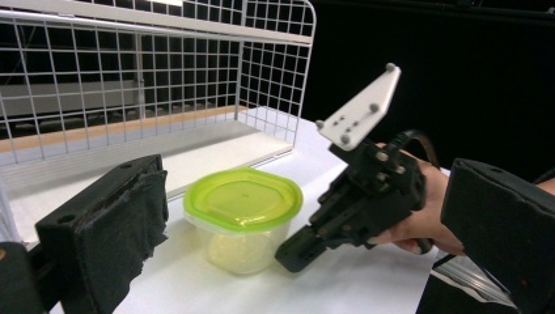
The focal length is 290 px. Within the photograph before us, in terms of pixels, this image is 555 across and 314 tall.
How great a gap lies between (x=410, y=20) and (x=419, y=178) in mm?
703

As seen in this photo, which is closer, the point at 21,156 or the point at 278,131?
the point at 21,156

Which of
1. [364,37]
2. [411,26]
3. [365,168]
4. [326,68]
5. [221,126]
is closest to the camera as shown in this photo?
[365,168]

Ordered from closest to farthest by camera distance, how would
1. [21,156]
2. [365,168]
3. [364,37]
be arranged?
[365,168], [21,156], [364,37]

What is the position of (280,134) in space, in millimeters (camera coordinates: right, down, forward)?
(7, -48, 595)

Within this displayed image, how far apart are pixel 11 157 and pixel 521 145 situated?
97.3 cm

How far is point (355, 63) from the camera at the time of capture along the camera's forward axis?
2.836ft

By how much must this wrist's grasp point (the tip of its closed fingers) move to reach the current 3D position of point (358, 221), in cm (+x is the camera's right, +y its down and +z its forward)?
(5.4, 4.3, 11.0)

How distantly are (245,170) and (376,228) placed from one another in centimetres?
15.1

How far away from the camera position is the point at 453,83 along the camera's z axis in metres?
0.734

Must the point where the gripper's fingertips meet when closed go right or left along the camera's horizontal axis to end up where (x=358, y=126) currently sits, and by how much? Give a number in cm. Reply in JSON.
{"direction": "right", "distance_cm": 5.0}

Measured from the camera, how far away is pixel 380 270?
286 millimetres

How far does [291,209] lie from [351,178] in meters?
0.060

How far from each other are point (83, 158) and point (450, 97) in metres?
0.819

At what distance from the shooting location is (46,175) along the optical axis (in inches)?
12.77

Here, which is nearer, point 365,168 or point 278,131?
point 365,168

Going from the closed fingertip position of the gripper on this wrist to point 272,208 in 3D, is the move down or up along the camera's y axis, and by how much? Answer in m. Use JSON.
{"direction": "down", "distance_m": 0.039}

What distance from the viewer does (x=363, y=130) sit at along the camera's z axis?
204 millimetres

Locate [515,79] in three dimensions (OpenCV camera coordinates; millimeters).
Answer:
(558, -184, 662)

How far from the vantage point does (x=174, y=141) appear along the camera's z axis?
45.9 cm

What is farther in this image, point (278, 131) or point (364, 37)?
point (364, 37)

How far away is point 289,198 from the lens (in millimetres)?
275

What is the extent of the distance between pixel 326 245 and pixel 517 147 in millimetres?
706

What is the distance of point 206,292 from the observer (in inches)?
9.22

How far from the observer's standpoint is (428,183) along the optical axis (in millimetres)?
232

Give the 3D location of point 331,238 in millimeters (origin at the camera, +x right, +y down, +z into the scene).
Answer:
(45, 67, 234)

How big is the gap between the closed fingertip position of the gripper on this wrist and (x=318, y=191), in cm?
30.3
